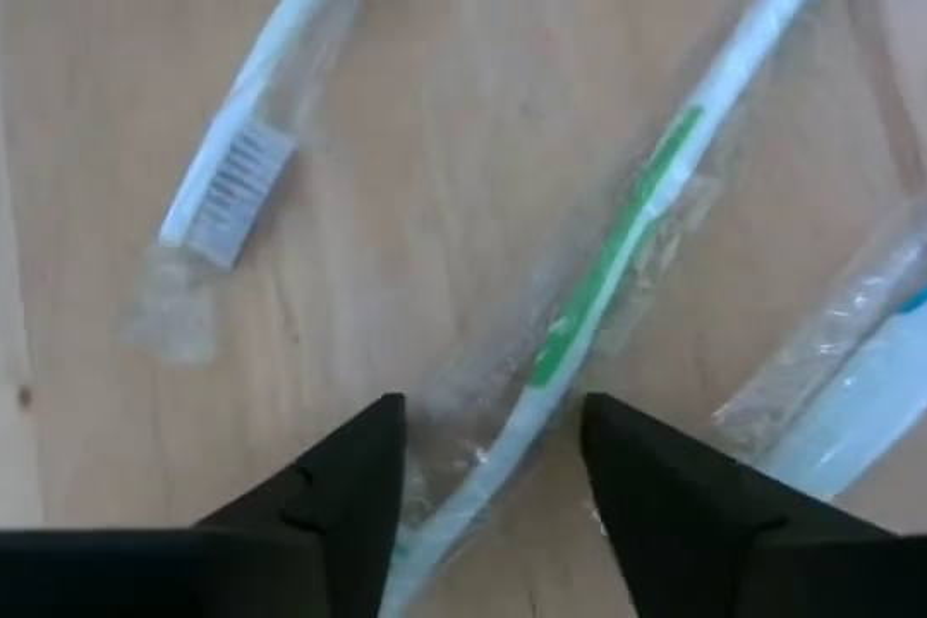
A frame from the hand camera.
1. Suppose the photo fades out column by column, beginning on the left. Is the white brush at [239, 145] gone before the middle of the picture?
yes
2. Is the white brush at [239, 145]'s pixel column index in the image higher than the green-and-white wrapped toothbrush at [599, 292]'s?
no
